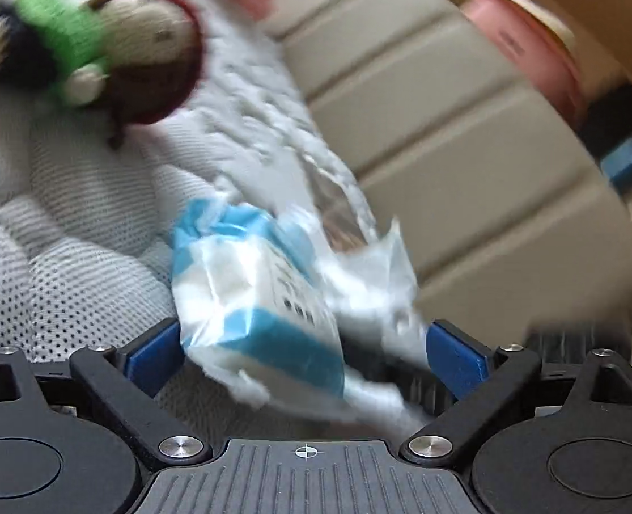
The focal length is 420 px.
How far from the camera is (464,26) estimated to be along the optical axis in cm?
62.1

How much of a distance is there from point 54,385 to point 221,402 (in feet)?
0.275

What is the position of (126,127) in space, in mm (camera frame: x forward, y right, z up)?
(194, -97, 64)

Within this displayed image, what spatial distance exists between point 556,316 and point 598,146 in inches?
27.36

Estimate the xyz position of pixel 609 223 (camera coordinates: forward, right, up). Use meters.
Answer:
(0.471, 0.395, 0.036)

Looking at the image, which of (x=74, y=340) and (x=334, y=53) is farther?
(x=334, y=53)

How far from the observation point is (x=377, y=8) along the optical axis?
2.275ft

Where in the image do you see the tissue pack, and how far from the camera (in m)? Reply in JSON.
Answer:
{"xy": [247, 294], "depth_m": 0.128}

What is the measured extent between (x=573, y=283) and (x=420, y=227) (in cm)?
22.9

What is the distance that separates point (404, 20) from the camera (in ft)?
2.176

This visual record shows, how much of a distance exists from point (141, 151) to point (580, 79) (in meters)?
0.812

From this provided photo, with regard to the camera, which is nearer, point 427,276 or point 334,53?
point 427,276

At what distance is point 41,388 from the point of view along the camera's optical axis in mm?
78

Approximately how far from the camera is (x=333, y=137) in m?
0.670

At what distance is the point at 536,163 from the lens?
0.526 metres

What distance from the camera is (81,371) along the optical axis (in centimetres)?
8.1

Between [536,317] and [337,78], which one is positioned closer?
[536,317]

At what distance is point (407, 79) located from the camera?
25.02 inches
